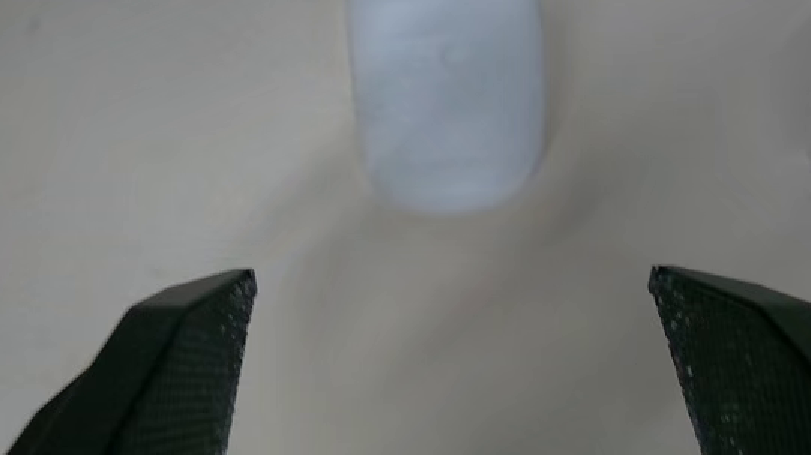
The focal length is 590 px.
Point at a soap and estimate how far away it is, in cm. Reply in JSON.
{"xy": [446, 62], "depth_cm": 12.4}
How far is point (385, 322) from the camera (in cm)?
13.6
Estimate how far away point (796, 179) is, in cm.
13.9
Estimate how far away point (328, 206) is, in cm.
13.6
